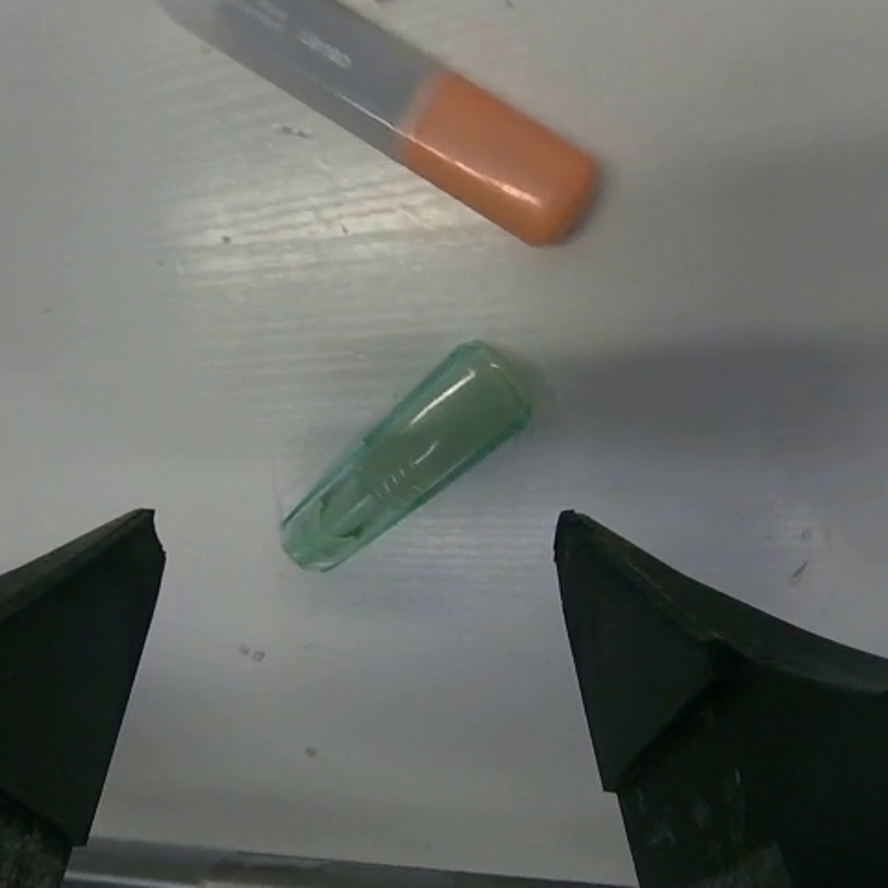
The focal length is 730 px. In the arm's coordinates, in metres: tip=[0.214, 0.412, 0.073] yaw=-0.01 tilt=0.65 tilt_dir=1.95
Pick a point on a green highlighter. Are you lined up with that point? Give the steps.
Green highlighter: pixel (407, 457)
Going straight down, the gripper lands at: (417, 460)
Error right in the image ≈ -0.003 m
Error up in the image ≈ 0.001 m
Image right, in the arm's axes = (cos(yaw), sin(yaw)) = (cos(-0.01), sin(-0.01)) = (1.000, -0.010)
Image up, in the arm's axes = (-sin(yaw), cos(yaw)) = (0.010, 1.000)
Move = error right × image right + error up × image up = -0.003 × (1.000, -0.010) + 0.001 × (0.010, 1.000) = (-0.003, 0.001) m
Target = tip + move = (0.214, 0.412) + (-0.003, 0.001) = (0.211, 0.413) m
Distance to move = √((-0.003)² + 0.001²) = 0.003 m
Lined up (within 0.02 m)? 0.003 < 0.02, so yes
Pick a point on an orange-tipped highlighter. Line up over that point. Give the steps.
Orange-tipped highlighter: pixel (387, 113)
Going straight down, the gripper lands at: (417, 460)
Error right in the image ≈ -0.007 m
Error up in the image ≈ 0.087 m
Image right, in the arm's axes = (cos(yaw), sin(yaw)) = (cos(-0.01), sin(-0.01)) = (1.000, -0.010)
Image up, in the arm's axes = (-sin(yaw), cos(yaw)) = (0.010, 1.000)
Move = error right × image right + error up × image up = -0.007 × (1.000, -0.010) + 0.087 × (0.010, 1.000) = (-0.006, 0.087) m
Target = tip + move = (0.214, 0.412) + (-0.006, 0.087) = (0.208, 0.499) m
Distance to move = √((-0.006)² + 0.087²) = 0.087 m
Already lined up (within 0.02 m)? 0.087 ≥ 0.02, so no
